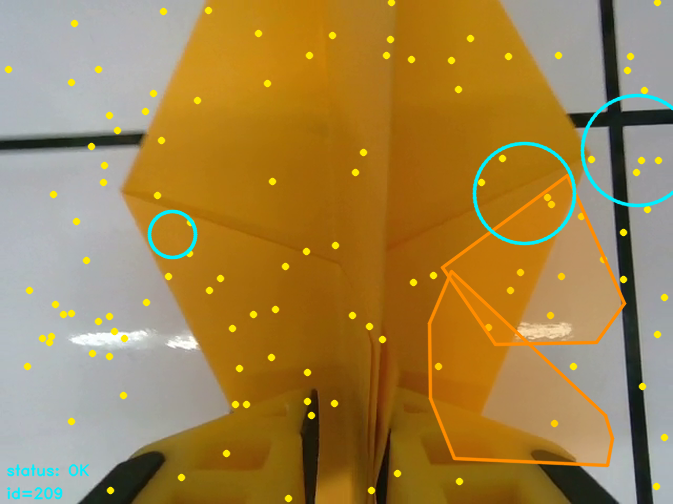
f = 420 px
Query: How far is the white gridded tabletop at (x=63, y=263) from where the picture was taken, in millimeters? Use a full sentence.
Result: Measured from the camera, the white gridded tabletop at (x=63, y=263) is 106 mm away.
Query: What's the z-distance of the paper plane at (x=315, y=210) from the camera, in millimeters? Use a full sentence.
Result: The range from the camera to the paper plane at (x=315, y=210) is 103 mm.
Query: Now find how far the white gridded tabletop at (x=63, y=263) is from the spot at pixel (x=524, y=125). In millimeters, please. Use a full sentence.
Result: From the spot at pixel (x=524, y=125) to the white gridded tabletop at (x=63, y=263) it is 122 mm.
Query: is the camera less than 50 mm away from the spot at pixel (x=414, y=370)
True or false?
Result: false
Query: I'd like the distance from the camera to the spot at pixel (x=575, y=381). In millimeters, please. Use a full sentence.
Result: The depth of the spot at pixel (x=575, y=381) is 104 mm.
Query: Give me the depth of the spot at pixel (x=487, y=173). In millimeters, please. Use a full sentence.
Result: The camera is separated from the spot at pixel (x=487, y=173) by 101 mm.
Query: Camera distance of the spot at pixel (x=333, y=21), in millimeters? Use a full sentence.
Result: The distance from the camera to the spot at pixel (x=333, y=21) is 100 mm.
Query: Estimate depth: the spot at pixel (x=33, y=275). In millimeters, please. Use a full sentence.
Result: Measured from the camera, the spot at pixel (x=33, y=275) is 106 mm away.
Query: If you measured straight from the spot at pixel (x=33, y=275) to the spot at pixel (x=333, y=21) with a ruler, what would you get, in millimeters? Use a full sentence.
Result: The estimated distance from the spot at pixel (x=333, y=21) to the spot at pixel (x=33, y=275) is 100 mm.
